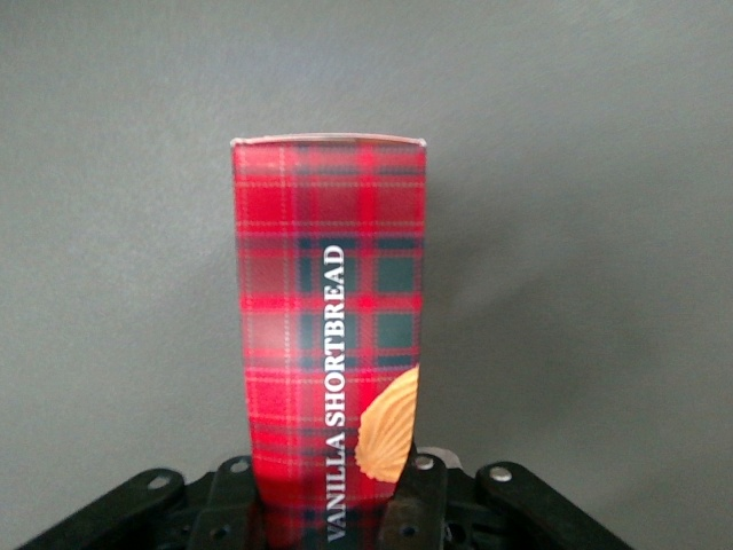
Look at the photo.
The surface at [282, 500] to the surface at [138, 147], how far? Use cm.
~15.7 cm
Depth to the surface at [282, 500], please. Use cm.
Somewhere near 10.8 cm.
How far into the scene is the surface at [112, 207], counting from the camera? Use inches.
About 7.6 in.
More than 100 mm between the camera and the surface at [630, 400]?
Yes.
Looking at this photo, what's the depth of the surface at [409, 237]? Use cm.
It's roughly 9.9 cm from the lens.
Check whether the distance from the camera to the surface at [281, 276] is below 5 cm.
No.
